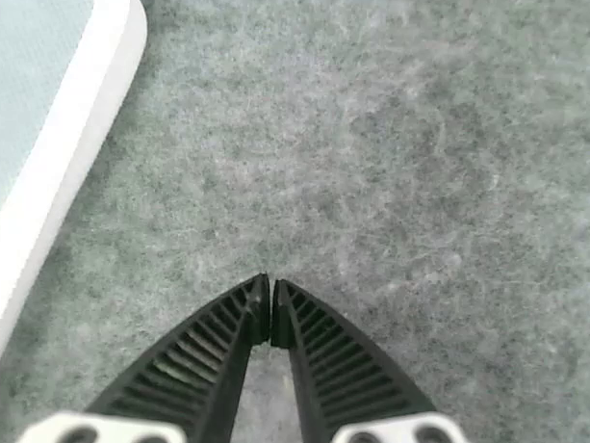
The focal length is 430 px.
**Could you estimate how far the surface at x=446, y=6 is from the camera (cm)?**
13.9 cm

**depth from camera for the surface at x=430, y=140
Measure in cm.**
13.6 cm

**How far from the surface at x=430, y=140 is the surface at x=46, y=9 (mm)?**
141 mm

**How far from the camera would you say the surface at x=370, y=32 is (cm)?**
14.1 cm

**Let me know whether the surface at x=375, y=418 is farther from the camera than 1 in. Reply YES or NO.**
YES

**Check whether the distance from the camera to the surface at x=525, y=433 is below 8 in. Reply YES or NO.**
YES

